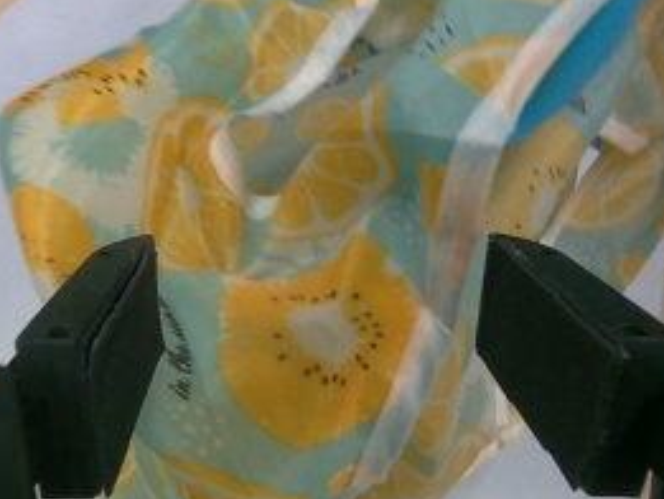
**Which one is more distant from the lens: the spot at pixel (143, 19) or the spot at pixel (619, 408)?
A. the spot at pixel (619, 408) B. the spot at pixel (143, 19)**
B

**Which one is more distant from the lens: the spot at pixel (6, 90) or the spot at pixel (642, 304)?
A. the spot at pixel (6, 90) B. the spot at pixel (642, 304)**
B

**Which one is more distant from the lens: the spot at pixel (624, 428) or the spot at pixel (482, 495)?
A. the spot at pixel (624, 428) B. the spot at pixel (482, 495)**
B

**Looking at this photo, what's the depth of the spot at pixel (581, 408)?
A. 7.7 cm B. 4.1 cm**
A

